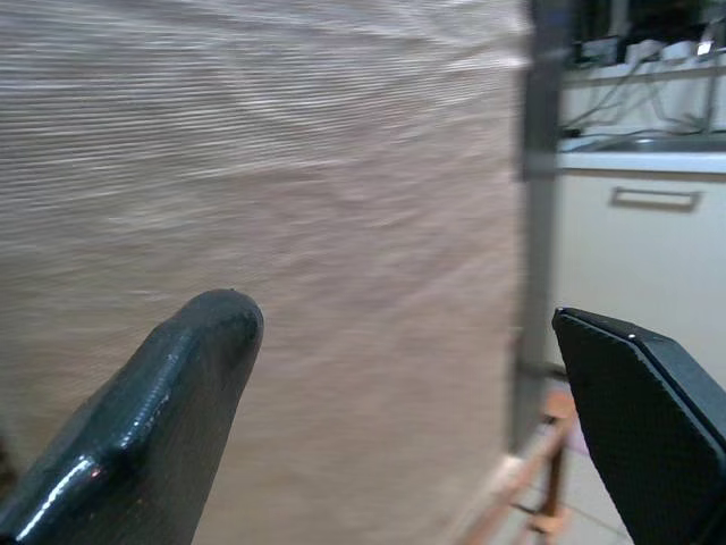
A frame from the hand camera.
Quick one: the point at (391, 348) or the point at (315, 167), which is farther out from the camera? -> point at (391, 348)
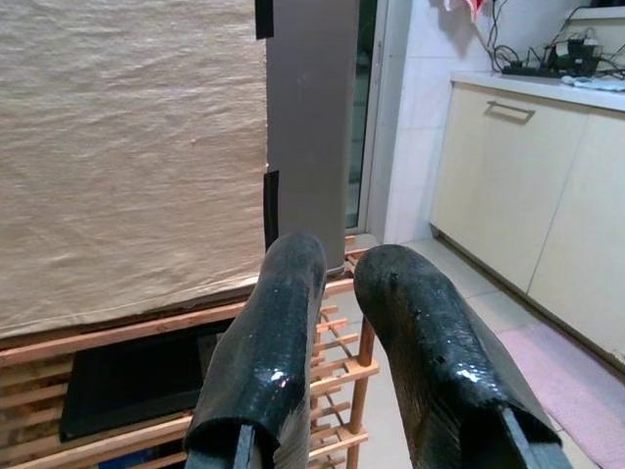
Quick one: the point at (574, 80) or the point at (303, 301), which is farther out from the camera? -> point at (574, 80)
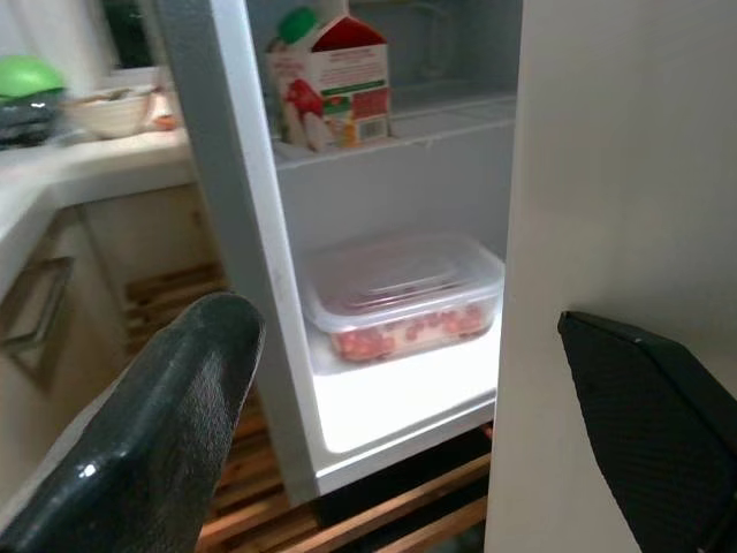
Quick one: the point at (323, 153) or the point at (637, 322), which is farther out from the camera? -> point at (323, 153)
